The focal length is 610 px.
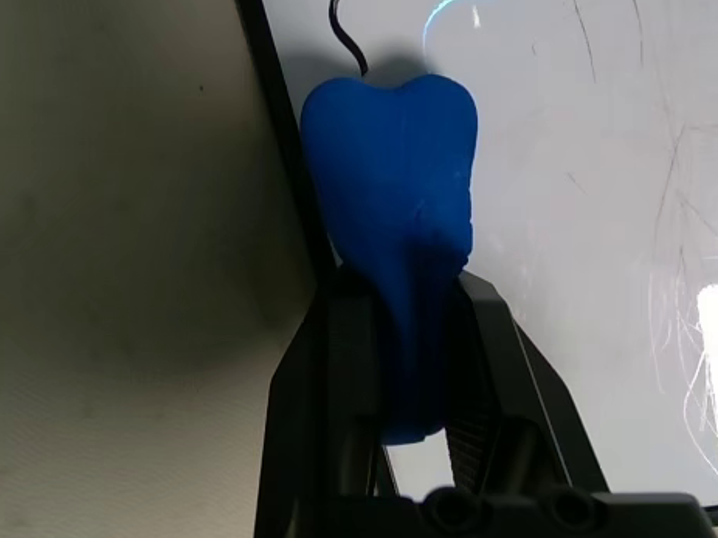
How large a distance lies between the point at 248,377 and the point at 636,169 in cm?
10.7

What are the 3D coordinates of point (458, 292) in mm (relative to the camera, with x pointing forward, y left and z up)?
(115, -19, -4)

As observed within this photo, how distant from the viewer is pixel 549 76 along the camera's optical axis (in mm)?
137

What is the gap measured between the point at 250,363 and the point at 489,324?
70mm

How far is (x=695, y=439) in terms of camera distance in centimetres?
17.2

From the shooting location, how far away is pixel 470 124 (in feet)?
0.390

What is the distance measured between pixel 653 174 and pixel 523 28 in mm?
48

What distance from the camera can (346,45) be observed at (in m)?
0.134

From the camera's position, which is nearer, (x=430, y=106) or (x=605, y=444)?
(x=430, y=106)

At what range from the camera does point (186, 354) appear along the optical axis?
0.146 metres

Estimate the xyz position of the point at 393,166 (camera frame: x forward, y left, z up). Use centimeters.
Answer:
(11.8, -0.7, 2.0)

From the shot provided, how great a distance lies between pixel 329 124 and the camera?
11.5 centimetres

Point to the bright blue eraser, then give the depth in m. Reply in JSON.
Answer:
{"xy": [390, 199], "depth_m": 0.117}

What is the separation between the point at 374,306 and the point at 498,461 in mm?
38

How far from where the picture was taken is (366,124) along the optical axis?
0.116m

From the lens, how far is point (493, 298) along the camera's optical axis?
0.111 meters
